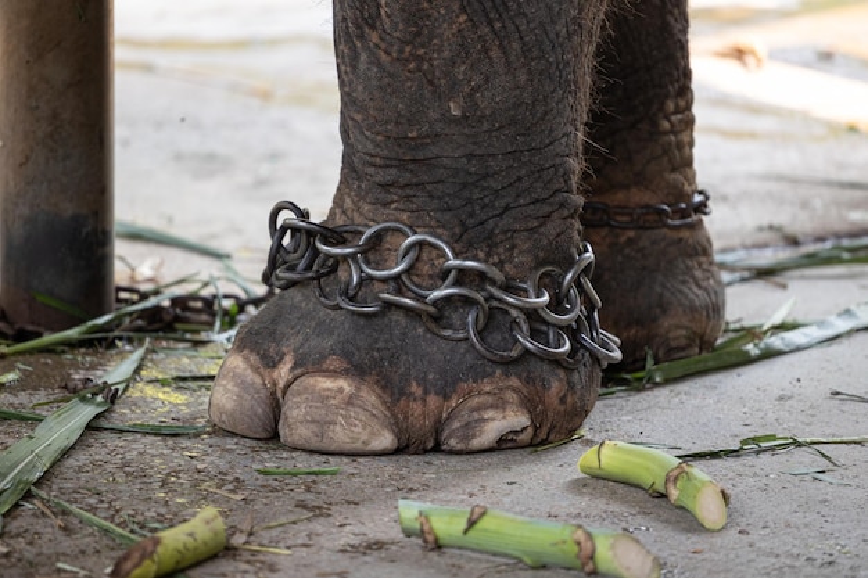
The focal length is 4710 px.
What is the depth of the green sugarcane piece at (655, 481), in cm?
405.4
